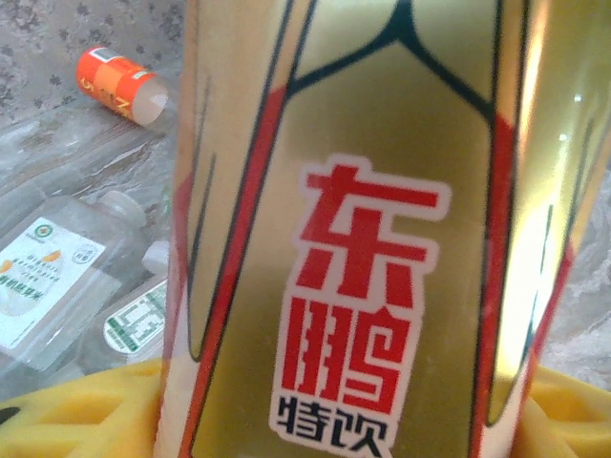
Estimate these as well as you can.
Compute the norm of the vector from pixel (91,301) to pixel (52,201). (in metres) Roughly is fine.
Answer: 0.10 metres.
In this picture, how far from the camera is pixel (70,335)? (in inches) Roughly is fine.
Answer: 10 inches.
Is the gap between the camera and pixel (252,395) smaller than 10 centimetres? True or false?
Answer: True.
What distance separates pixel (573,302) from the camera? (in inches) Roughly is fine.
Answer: 15 inches.
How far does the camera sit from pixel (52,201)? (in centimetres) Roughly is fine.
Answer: 30 centimetres.
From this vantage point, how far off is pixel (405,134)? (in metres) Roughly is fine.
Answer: 0.05 metres.
